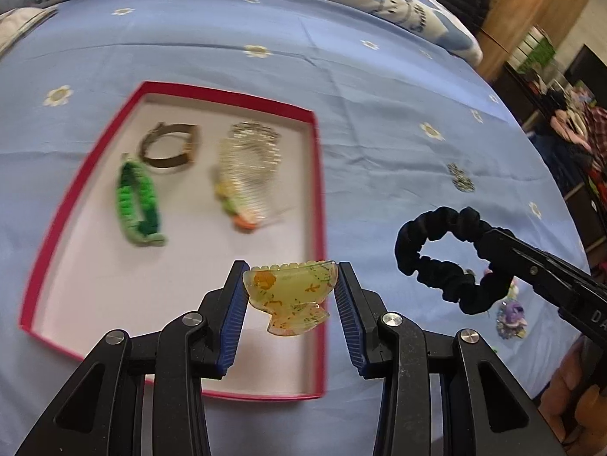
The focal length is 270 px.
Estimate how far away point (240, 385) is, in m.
0.149
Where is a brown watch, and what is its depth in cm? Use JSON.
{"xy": [169, 148], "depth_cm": 24.8}
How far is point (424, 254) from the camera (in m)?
0.263
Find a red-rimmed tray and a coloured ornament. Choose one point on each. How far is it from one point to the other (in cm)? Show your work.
Red-rimmed tray: at (317, 184), depth ≈ 24.4 cm
Coloured ornament: at (248, 171), depth ≈ 24.9 cm
Gap in the image plane ≈ 6.6 cm
Depth gap = 24.9 - 24.4 = 0.5 cm
Straight-line distance = sqrt(gap in the image plane^2 + depth gap^2) = sqrt(6.6^2 + 0.5^2) = 6.6 cm
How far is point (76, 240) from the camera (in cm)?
16.6
